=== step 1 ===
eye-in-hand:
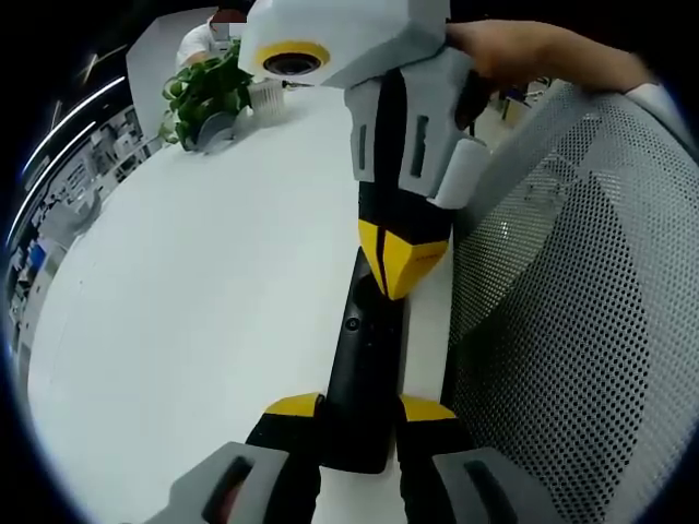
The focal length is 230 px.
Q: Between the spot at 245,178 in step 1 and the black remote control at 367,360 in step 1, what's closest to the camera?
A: black remote control at 367,360 in step 1
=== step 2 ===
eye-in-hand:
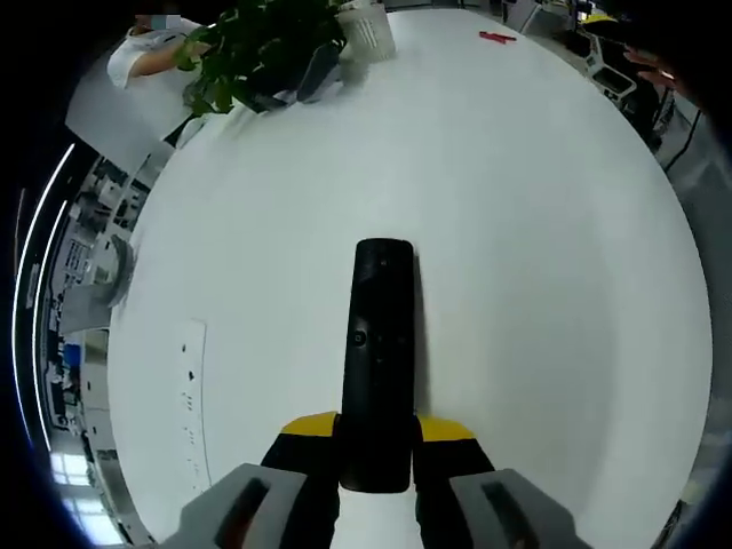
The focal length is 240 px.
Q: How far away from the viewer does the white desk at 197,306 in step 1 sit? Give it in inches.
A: 6.2
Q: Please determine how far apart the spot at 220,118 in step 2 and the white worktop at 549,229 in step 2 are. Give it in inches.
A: 29.6
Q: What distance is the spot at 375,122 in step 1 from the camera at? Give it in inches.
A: 3.8
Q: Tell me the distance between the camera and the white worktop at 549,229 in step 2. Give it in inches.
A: 5.6
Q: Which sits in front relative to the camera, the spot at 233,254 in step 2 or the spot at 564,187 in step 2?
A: spot at 564,187 in step 2
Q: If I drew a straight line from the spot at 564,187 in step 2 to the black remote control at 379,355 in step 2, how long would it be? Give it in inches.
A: 7.9
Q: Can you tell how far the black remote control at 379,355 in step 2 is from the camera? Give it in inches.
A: 4.6
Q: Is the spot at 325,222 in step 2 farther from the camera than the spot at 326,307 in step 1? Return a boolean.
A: True
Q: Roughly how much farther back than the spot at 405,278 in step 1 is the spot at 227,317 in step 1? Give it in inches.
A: 1.1
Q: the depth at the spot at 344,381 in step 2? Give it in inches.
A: 4.6
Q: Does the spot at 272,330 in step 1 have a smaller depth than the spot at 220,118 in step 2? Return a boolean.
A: True
